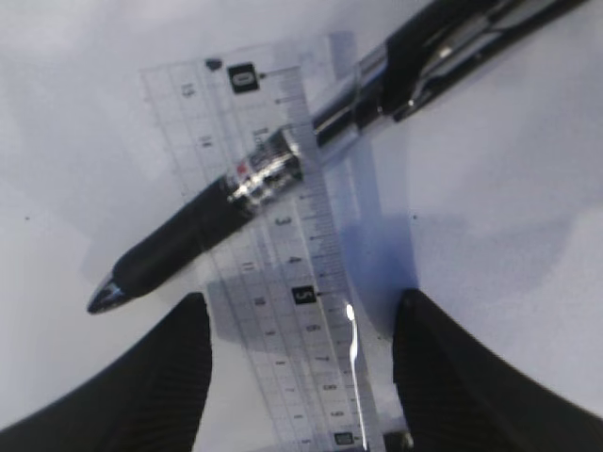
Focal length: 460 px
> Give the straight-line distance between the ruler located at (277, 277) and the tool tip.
19 mm
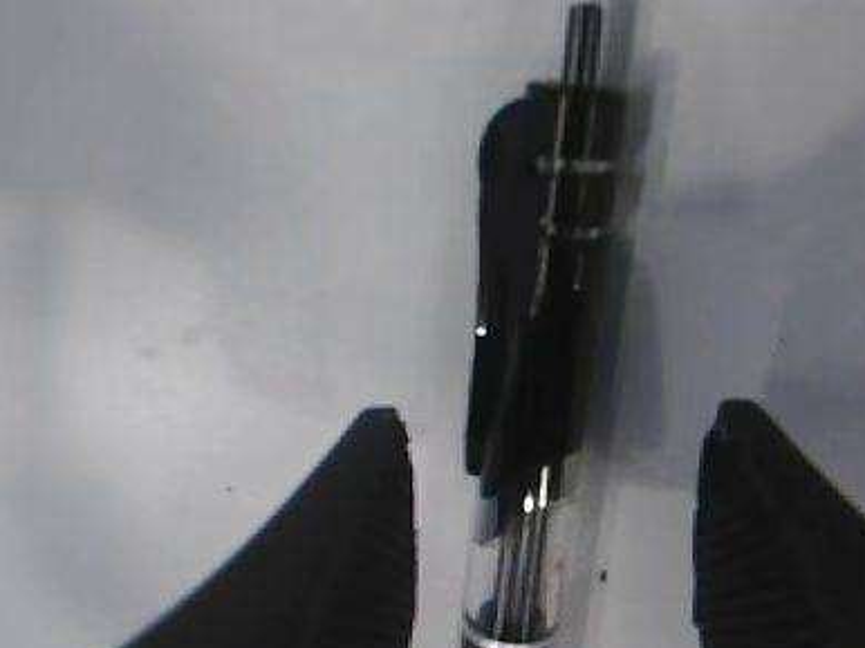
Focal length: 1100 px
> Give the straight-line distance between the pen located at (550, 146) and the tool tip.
32 mm
